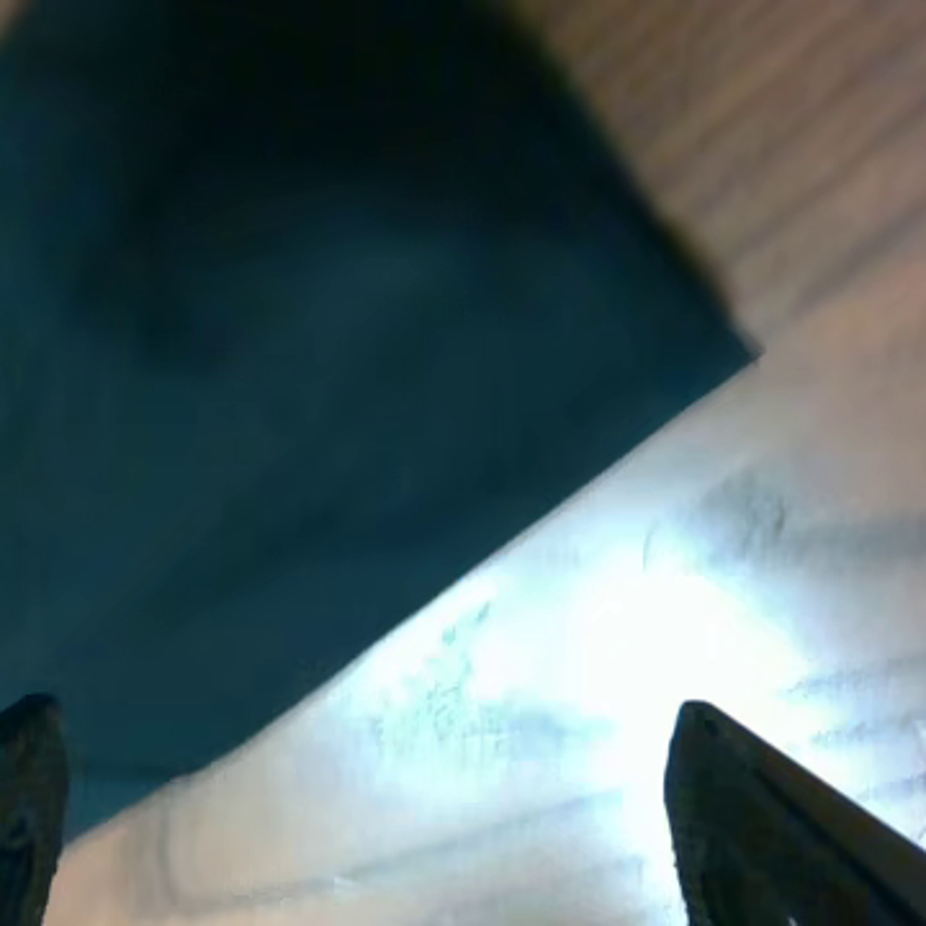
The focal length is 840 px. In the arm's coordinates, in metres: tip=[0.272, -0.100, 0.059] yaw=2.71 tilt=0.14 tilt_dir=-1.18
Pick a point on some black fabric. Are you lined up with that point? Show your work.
Black fabric: at (276, 312)
Where the gripper would land: (407, 515)
Offset right in the picture ≈ -0.025 m
Offset up in the picture ≈ 0.039 m
Picture right, in the arm's axes = (cos(yaw), sin(yaw)) = (cos(2.71), sin(2.71)) = (-0.908, 0.418)
Picture up, in the arm's axes = (-sin(yaw), cos(yaw)) = (-0.418, -0.908)
Move = offset right * picture right + offset up * picture up = -0.025 * (-0.908, 0.418) + 0.039 * (-0.418, -0.908) = (0.006, -0.046) m
Target = tip + move = (0.272, -0.100) + (0.006, -0.046) = (0.278, -0.146) m
Length of the move = sqrt(0.006^2 + (-0.046)^2) = 0.046 m
Lined up (within 0.02 m)? 0.046 >= 0.02, so no
